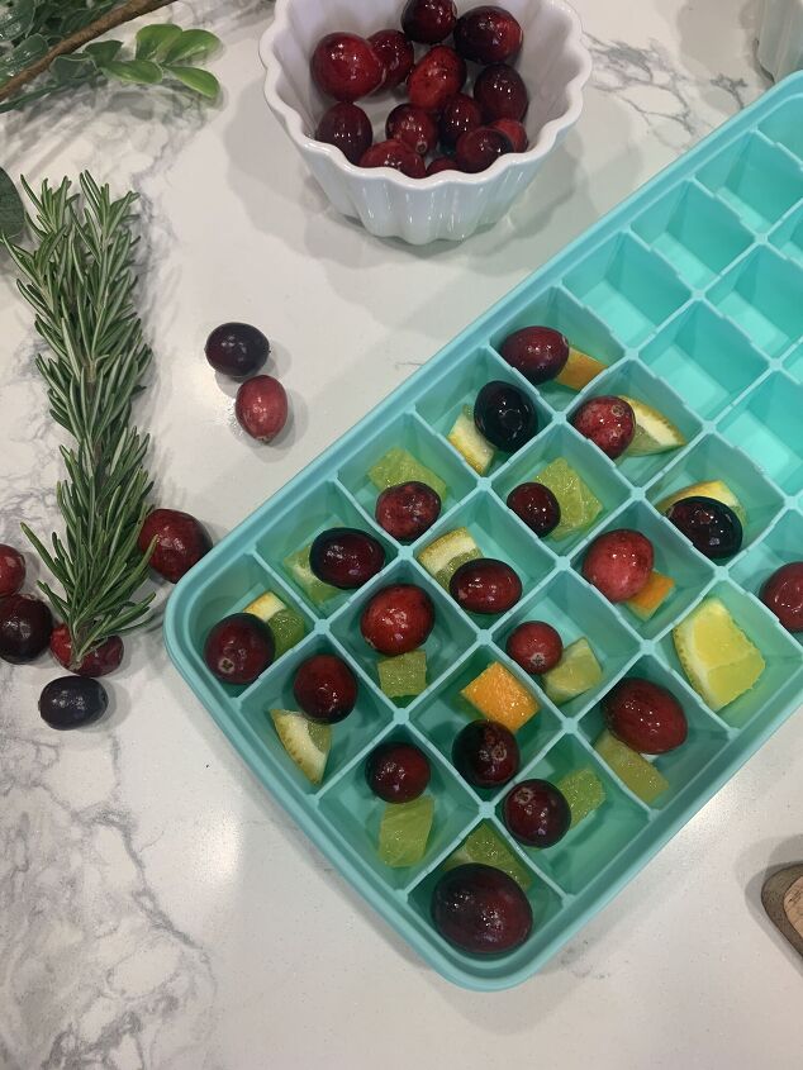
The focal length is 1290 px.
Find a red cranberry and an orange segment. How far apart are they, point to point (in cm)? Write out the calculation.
Red cranberry: at (480, 909), depth ≈ 26.4 cm
Orange segment: at (500, 697), depth ≈ 28.5 cm
Offset in the image plane ≈ 4.1 cm
Depth offset = 28.5 − 26.4 = 2.1 cm
Total distance = √(offset in the image plane² + depth offset²) = √(4.1² + 2.1²) = 4.6 cm
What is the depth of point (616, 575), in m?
0.29
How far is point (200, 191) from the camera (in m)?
0.33
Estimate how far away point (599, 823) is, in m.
0.29
